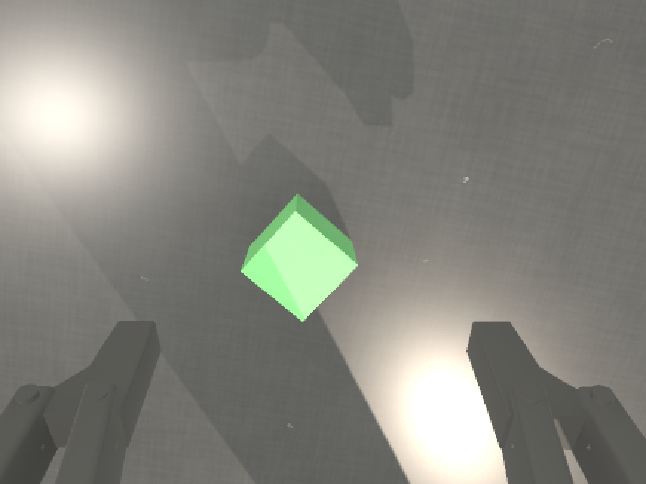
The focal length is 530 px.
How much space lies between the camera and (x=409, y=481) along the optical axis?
237 millimetres

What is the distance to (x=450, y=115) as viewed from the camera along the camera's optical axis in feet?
0.624

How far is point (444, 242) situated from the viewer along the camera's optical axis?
204 mm

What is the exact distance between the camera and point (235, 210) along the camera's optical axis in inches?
7.83

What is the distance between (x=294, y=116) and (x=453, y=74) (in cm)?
5.8

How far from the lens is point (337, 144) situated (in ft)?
0.632

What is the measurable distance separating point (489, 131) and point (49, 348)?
7.57 inches

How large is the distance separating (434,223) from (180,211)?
9.6 centimetres

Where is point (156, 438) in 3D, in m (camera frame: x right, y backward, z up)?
(-0.072, -0.228, -0.085)

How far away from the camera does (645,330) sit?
217 millimetres

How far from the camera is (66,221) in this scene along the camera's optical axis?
19.9 centimetres

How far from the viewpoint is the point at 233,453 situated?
0.757ft

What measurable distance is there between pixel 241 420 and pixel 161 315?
0.058 metres

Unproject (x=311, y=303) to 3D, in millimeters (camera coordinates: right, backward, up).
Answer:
(-4, -180, -21)
